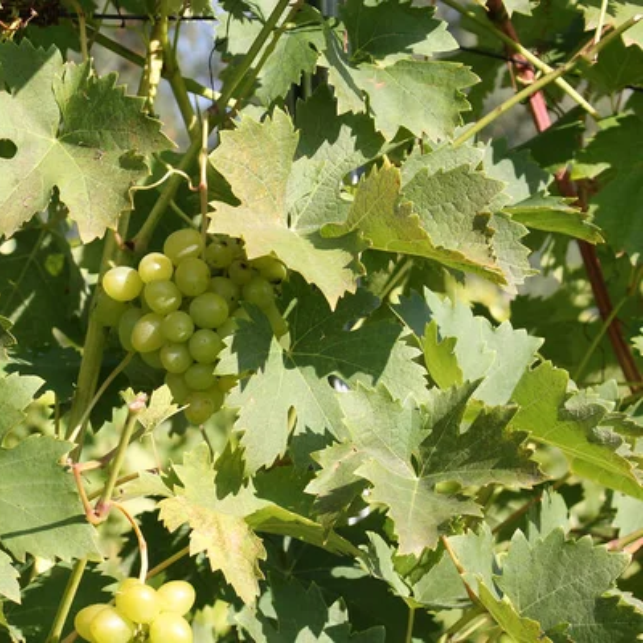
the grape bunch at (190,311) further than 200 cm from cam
nope
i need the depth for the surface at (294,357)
87.0 cm
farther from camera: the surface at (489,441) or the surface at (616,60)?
the surface at (616,60)
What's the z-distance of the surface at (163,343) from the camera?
87.1 cm
